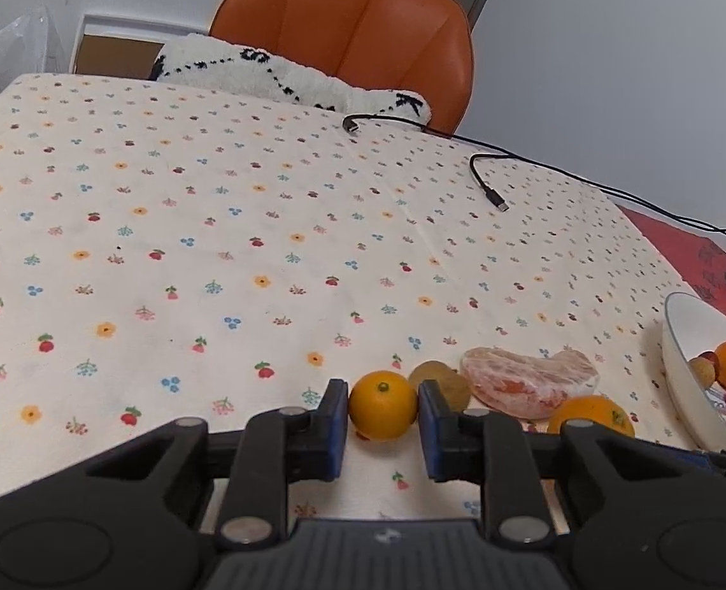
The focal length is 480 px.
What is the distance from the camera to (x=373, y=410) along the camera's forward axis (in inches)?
6.31

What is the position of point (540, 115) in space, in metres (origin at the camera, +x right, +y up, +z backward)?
(0.536, 0.547, -1.298)

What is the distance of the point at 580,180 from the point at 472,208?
314 mm

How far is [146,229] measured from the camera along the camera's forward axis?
220 millimetres

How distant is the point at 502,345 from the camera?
0.253 metres

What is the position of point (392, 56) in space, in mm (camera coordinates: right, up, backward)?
(50, 432, -783)

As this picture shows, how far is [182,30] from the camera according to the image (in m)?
1.287

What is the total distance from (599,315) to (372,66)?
661 millimetres

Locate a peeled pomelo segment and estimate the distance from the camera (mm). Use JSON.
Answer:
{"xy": [531, 383], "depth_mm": 205}

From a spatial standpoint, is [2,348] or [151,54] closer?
[2,348]

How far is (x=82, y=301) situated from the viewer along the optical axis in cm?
17.2

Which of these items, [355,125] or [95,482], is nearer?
[95,482]

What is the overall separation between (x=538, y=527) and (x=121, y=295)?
0.594 ft

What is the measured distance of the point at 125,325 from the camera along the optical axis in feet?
0.569

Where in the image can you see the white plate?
[703, 364]

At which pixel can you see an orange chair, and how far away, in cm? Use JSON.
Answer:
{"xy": [353, 26], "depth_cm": 77.5}

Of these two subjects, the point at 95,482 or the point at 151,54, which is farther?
the point at 151,54

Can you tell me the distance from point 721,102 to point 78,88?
1167mm

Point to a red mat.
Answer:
[684, 249]

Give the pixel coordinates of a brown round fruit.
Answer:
(442,383)

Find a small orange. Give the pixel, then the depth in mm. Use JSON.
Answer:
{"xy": [383, 405], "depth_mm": 160}

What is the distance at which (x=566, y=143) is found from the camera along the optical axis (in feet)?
3.975

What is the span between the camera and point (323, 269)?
0.814 ft
